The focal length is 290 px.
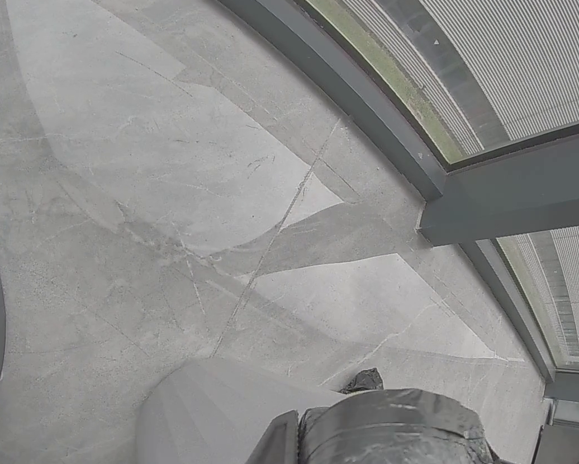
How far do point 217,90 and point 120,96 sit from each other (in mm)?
127

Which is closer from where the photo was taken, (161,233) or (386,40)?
(161,233)

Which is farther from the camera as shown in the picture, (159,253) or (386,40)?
(386,40)

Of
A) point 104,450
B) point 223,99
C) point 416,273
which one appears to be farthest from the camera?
point 416,273

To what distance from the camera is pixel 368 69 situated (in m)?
0.505

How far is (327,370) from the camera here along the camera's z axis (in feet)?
1.296

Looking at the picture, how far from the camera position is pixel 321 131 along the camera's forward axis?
0.468 m

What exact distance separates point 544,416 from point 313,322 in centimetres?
184.2

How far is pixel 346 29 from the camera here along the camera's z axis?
1.526 ft

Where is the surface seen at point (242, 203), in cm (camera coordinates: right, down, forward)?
(-6.1, -3.7, 37.0)

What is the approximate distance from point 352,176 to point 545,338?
49.98 inches

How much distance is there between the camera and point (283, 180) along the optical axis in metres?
0.410

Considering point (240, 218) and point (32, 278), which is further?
point (240, 218)

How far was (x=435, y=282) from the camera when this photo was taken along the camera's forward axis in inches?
22.97

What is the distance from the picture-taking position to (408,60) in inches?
18.23

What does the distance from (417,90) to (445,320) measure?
49.8 centimetres

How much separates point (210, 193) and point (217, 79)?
16.9 centimetres

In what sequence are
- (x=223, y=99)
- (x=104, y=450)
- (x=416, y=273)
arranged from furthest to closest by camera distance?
(x=416, y=273) > (x=223, y=99) > (x=104, y=450)

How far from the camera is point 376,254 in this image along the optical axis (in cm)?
49.1

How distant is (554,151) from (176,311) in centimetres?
62.2

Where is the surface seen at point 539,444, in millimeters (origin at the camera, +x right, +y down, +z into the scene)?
(1398, 1141, 996)

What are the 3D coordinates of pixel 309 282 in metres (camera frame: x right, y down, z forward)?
(0.028, 0.071, 0.406)

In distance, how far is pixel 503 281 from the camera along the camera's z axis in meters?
0.729
